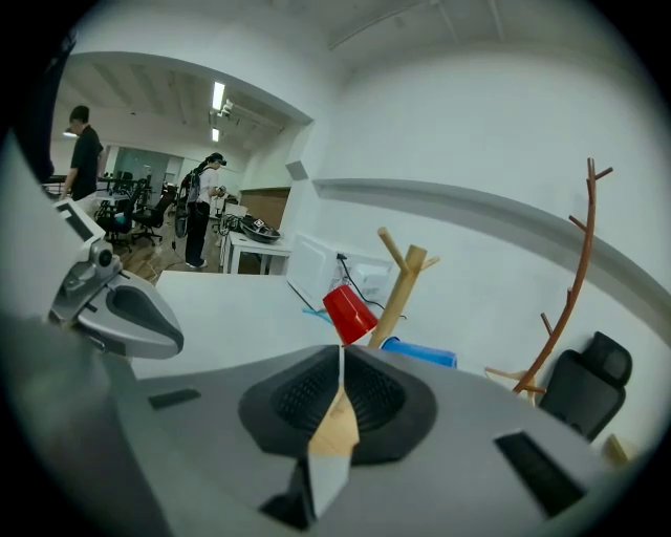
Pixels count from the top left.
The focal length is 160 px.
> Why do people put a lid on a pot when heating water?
A lid traps heat and steam, so the water boils faster.
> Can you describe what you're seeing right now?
I see a white table with a red cup by a small wooden stand and a blue item lying nearby, with a black office chair and a coat stand on the right and two people standing in an office in the background.
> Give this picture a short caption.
Gripper's view of a tabletop in an office
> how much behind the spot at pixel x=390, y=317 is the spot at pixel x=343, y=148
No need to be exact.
1.07m
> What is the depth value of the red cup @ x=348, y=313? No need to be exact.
0.21m
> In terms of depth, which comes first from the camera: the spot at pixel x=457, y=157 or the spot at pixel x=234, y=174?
the spot at pixel x=457, y=157
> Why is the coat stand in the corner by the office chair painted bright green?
It isn't green; it's reddish-brown.
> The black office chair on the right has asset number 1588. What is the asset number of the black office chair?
1588
